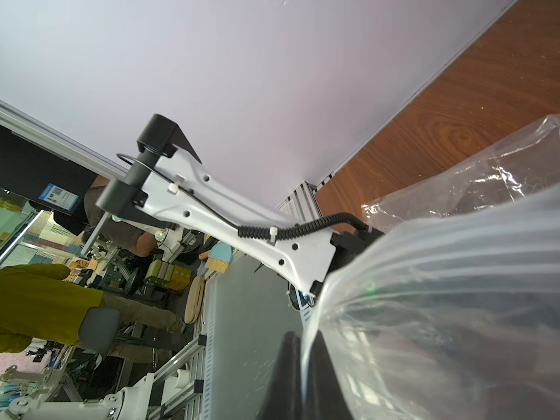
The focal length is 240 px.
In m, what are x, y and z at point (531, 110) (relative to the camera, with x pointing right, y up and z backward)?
(0.453, 0.168, -0.420)

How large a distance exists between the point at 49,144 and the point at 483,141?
2.998 feet

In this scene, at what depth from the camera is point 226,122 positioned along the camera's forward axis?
586 mm

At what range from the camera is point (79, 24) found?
0.430 meters

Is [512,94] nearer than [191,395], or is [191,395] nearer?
[512,94]

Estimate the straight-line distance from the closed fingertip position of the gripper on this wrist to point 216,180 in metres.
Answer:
0.166

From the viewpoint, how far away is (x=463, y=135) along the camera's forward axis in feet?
1.592

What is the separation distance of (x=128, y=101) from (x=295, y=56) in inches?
15.00

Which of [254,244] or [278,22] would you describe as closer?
[254,244]

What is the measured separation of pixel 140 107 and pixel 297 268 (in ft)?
1.729

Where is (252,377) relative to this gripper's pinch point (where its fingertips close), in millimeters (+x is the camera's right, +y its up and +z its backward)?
(-69, -306, -444)

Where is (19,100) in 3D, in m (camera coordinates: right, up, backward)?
(-0.538, 0.211, -0.488)

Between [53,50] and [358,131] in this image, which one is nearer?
[53,50]

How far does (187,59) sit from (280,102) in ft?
0.713

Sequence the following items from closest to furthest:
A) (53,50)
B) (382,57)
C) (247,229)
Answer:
(247,229)
(53,50)
(382,57)

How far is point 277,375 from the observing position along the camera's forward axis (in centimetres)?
7.1

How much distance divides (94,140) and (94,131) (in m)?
0.023

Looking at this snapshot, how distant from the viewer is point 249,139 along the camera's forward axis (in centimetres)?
62.4

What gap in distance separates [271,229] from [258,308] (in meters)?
0.482

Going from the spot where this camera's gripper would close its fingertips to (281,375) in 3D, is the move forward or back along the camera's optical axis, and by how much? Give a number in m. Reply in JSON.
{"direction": "back", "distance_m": 0.024}

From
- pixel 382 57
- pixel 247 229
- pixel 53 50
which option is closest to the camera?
pixel 247 229

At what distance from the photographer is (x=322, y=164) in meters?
0.711

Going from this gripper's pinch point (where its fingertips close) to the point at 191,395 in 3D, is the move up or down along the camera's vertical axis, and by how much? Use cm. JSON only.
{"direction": "down", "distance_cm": 42.3}

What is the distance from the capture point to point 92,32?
44.0 centimetres

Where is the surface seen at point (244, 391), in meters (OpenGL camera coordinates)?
(-0.080, -0.383, -0.533)

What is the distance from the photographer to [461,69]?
0.578 metres

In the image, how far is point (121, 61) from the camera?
0.474 metres
